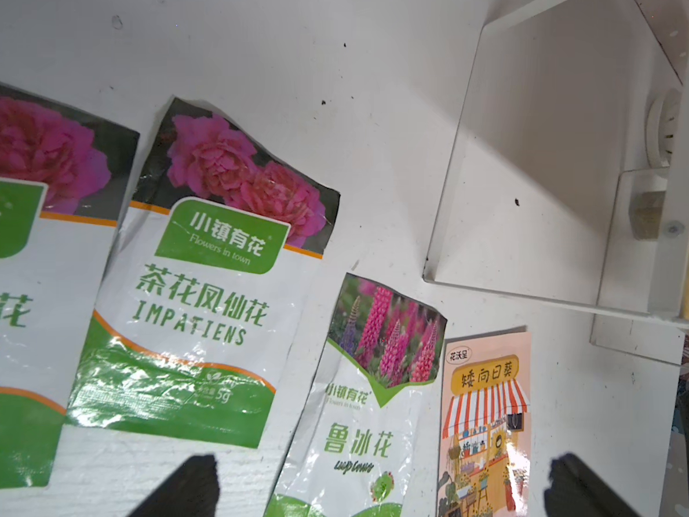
In the tool frame, what's the up-or-down component of the offset to the seed bag at [229, 221] from the tool axis? Reply in plain English.
The up/down move of the end effector in its own frame that lines it up with the seed bag at [229, 221] is 0.3 inches up.
side-to-side offset of the seed bag at [229, 221] from fingertips
Reply in plain English.
Seen from the wrist camera, the seed bag at [229, 221] is offset from the fingertips by 3.1 inches to the left.
How far does the hand need to go straight ahead to be even with the seed bag at [229, 221]? Reply in plain English.
Only counting the approach direction, the seed bag at [229, 221] is forward of the fingertip plane by 4.9 inches.
